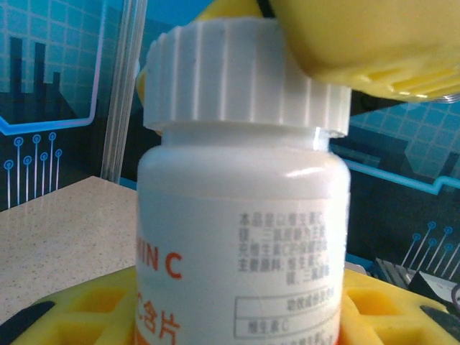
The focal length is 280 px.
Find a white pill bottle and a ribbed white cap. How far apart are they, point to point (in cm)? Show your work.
White pill bottle: at (237, 237), depth ≈ 4.5 cm
Ribbed white cap: at (237, 79), depth ≈ 4.6 cm
Offset across the image ≈ 2.6 cm
Depth offset = 4.6 - 4.5 = 0.1 cm
Distance = √(offset across the image² + depth offset²) = √(2.6² + 0.1²) = 2.6 cm
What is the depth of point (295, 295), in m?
0.05
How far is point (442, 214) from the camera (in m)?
0.64
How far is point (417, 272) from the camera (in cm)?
57.9
